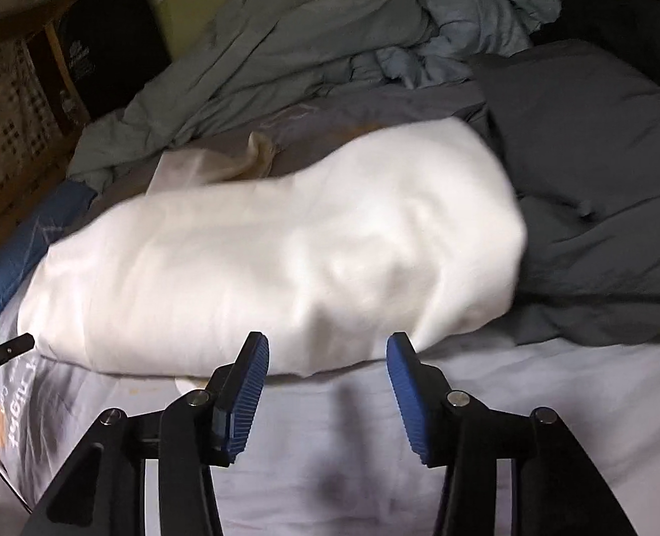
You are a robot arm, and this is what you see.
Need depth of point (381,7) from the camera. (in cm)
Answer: Point (381,7) sits about 48.0 centimeters away.
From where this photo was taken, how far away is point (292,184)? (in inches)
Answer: About 9.1 inches.
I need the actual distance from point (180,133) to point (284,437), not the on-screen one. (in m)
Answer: Approximately 0.828 meters.
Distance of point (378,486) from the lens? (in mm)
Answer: Depth: 128 millimeters.
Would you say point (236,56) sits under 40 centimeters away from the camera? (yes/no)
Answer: no
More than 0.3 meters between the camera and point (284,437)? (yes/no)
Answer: no
